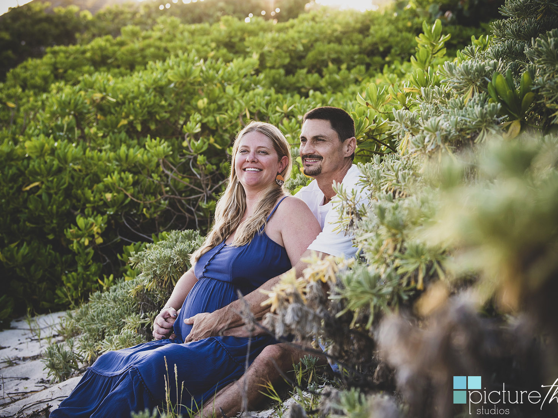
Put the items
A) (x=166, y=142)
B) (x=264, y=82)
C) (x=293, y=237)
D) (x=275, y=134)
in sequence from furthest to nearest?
(x=264, y=82) → (x=166, y=142) → (x=275, y=134) → (x=293, y=237)

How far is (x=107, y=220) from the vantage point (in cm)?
454

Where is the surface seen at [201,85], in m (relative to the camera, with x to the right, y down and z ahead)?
(-1.01, -1.63, 5.11)

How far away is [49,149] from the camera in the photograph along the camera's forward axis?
467 cm

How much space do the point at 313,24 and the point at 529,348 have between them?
693cm

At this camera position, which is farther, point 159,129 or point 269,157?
point 159,129

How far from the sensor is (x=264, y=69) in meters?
6.64

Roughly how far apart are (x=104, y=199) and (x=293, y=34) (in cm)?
415

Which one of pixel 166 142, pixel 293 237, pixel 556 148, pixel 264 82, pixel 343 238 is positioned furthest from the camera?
pixel 264 82

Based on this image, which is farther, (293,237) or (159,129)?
(159,129)

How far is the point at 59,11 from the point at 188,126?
9.47 m

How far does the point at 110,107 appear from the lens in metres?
5.20

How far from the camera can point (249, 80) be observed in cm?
532

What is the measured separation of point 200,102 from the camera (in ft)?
16.0

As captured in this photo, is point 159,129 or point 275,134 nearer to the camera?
point 275,134

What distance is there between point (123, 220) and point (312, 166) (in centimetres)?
287

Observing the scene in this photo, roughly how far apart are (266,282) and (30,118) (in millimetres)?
5811

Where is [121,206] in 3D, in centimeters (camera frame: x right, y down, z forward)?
(-180, -3, 447)

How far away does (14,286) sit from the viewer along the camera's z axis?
14.5 feet

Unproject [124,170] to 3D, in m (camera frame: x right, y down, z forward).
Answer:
(-1.86, -0.46, 4.69)

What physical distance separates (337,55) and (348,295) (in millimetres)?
5891

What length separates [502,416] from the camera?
3.76 feet

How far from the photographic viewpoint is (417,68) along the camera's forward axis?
268cm
